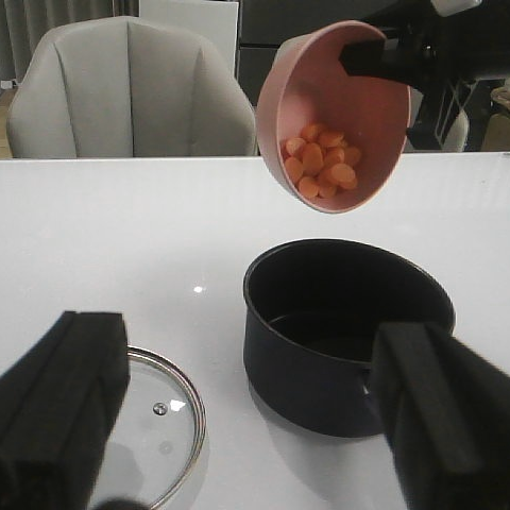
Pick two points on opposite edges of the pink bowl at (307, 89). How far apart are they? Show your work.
Real size ~ 12.5 cm
Edge pixels: (296, 40), (370, 196)
Size in the image = sqrt((370 - 296)**2 + (196 - 40)**2) = 173 px
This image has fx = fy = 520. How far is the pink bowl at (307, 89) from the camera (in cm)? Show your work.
Depth = focal length * real size / size in the image = 520 * 12.5 / 173 = 37.6 cm
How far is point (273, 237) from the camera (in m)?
0.678
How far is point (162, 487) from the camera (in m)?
0.366
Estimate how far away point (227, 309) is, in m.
0.537
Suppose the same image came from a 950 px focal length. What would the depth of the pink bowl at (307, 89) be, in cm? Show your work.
Depth = focal length * real size / size in the image = 950 * 12.5 / 173 = 68.6 cm
